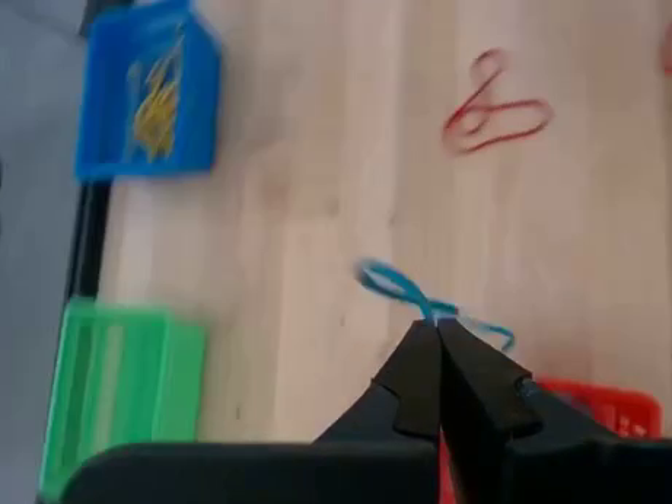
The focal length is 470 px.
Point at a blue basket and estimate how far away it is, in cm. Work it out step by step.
Position in the image: (140, 35)
Edges: (85, 91), (217, 91)
Span in the image = 217 - 85 = 132 px
Real span: about 11.8 cm
Depth = focal length * real span / span in the image = 470 * 11.8 / 132 = 42.0 cm
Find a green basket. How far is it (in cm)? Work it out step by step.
Position in the image: (130, 354)
Edges: (52, 398), (195, 418)
Span in the image = sqrt((195 - 52)^2 + (418 - 398)^2) = 144 px
Real span: about 11.6 cm
Depth = focal length * real span / span in the image = 470 * 11.6 / 144 = 37.9 cm
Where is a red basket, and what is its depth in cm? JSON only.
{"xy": [623, 410], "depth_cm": 24.9}
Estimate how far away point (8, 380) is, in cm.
163.6
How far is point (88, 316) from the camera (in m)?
0.387
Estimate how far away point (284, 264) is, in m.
0.385
